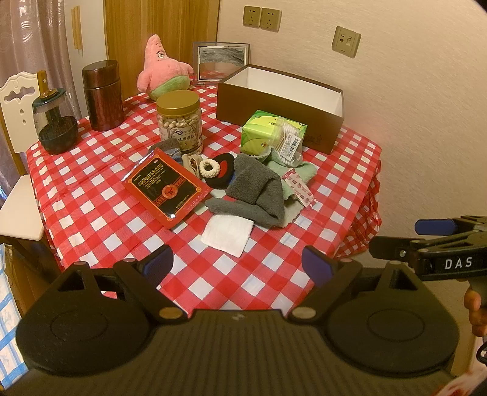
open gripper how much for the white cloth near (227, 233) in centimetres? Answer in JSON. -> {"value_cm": 7.4}
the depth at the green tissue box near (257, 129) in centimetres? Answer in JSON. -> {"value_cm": 47.4}
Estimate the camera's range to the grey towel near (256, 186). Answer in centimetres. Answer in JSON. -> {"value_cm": 38.8}
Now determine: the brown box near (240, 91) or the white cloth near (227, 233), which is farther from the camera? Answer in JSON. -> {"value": "brown box"}
